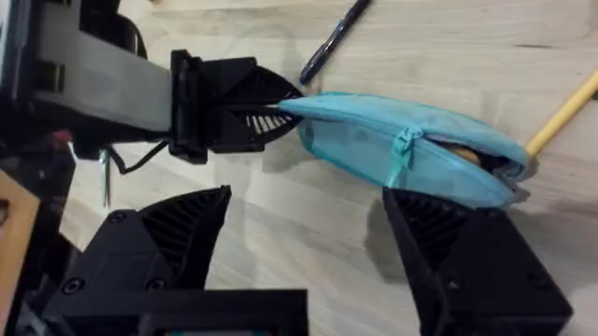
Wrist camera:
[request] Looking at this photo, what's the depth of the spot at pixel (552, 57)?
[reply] Approximately 29.4 centimetres.
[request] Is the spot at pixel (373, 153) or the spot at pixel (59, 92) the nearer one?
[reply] The spot at pixel (59, 92).
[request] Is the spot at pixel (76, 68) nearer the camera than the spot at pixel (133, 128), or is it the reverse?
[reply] The spot at pixel (76, 68).
